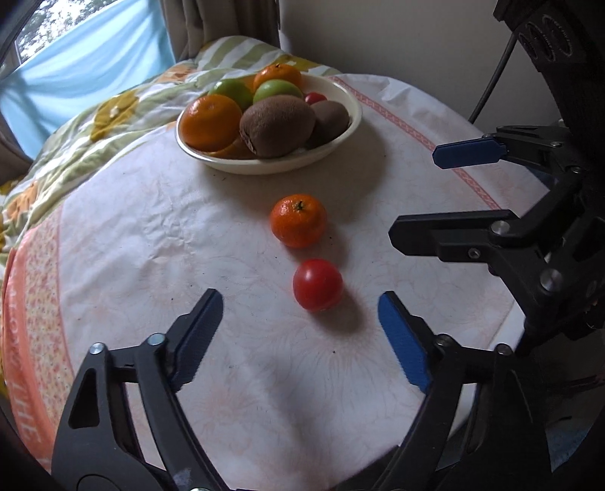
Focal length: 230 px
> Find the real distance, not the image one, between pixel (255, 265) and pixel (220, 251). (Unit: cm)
2.9
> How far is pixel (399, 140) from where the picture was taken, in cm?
23.6
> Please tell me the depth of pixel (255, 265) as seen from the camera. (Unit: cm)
16.0
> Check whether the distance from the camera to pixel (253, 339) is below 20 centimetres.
yep
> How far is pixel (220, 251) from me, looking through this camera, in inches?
6.5
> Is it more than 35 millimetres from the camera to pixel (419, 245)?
yep
